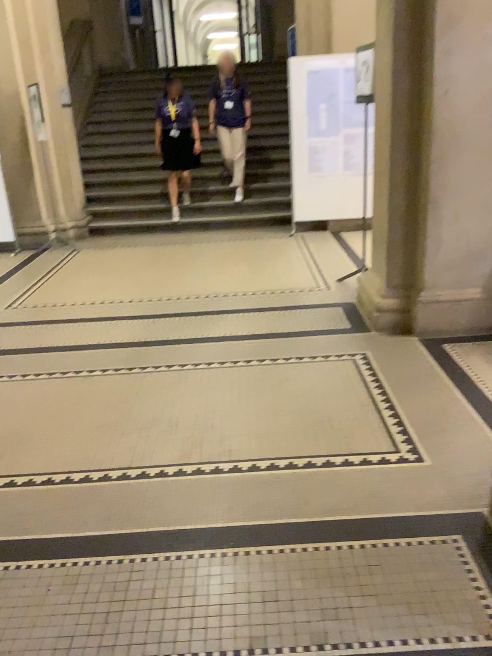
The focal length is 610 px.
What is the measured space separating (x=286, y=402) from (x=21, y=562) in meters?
1.52

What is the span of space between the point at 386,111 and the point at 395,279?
41.7 inches

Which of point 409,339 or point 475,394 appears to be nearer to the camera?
point 475,394

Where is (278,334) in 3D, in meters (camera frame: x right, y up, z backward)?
(0.22, -0.04, -4.18)

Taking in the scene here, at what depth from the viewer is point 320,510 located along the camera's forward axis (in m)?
2.30

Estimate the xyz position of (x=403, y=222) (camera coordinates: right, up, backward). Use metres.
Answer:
(1.02, 0.68, -3.92)

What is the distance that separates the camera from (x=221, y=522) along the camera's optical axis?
228 cm

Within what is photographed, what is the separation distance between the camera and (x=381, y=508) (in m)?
2.29

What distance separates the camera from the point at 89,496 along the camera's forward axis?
2.48 metres

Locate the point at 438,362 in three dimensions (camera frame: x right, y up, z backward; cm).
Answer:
(113, -20, -356)

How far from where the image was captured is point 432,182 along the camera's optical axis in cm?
367

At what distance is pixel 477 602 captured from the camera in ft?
5.97

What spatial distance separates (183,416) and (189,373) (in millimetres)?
562

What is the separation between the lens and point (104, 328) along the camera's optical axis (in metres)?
4.49

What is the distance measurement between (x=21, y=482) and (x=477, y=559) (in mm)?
1827

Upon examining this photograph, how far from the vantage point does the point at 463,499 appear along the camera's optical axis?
7.60 feet

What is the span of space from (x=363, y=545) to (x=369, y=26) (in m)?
3.55

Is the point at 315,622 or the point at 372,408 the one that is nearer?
the point at 315,622

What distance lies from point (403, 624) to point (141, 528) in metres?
1.00

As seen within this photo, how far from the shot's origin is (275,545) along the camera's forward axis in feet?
7.01

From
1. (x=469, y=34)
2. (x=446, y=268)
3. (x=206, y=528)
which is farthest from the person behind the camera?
(x=446, y=268)

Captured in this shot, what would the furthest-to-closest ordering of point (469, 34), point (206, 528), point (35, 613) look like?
point (469, 34), point (206, 528), point (35, 613)

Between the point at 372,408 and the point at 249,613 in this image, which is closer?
the point at 249,613
